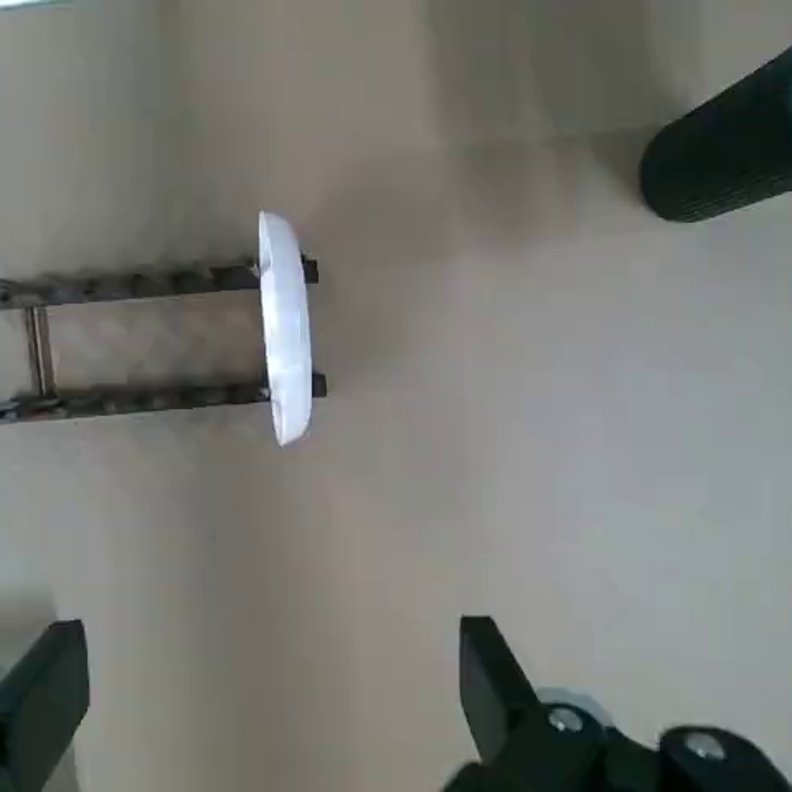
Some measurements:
the round plate grip opening (meters): 0.029
the round plate len (meters): 0.165
